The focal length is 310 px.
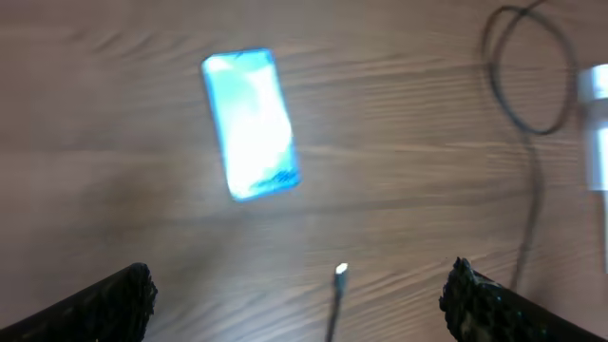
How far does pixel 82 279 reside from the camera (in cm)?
29.3

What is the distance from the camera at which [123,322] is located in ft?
0.268

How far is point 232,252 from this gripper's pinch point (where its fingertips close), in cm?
25.9

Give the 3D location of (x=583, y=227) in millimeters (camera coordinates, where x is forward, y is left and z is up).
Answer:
(513, -469, -94)

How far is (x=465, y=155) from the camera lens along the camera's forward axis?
0.438 m

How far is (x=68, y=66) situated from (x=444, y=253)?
19.18 inches

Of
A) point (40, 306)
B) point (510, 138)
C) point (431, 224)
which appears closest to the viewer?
point (40, 306)

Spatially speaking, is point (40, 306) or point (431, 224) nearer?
point (40, 306)

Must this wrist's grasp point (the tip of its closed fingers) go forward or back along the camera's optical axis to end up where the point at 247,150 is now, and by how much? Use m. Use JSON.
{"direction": "forward", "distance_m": 0.243}

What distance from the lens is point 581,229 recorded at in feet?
1.681

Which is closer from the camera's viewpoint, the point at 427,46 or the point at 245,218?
the point at 245,218

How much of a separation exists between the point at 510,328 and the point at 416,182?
35.6 cm

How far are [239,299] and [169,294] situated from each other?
0.073 metres

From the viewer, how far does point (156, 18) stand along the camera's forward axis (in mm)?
317

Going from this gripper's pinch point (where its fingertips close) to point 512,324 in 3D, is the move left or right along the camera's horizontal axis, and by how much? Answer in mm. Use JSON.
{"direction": "right", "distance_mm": 49}

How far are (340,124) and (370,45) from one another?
113mm

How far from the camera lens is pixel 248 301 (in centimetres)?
34.1

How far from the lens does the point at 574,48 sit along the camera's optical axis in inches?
20.19

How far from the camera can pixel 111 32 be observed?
11.98 inches

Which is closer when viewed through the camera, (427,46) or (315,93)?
(315,93)

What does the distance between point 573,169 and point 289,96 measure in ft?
1.625

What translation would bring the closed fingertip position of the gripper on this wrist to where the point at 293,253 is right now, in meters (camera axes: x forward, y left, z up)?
(0.262, 0.013, -0.060)

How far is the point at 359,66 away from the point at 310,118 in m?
0.095

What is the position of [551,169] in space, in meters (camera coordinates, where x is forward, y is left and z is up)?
(0.492, -0.397, 0.004)

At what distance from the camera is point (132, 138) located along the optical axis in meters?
0.309

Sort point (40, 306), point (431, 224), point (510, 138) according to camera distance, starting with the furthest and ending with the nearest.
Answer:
1. point (510, 138)
2. point (431, 224)
3. point (40, 306)

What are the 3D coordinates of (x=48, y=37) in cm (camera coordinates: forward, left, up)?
(28.8, 24.2, 12.7)
